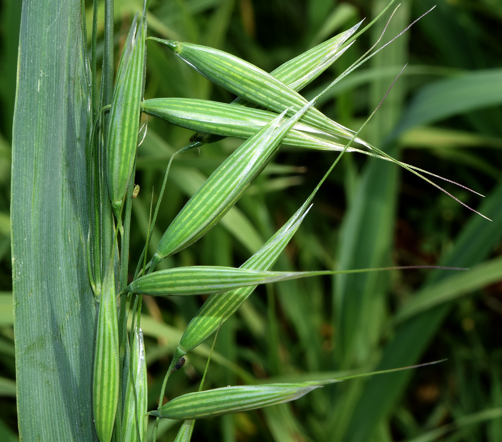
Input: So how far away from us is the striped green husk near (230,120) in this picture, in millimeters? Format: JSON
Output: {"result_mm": 78}
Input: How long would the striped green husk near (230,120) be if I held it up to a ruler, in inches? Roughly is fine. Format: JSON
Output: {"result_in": 1}
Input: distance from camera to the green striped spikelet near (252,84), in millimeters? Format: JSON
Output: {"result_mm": 78}
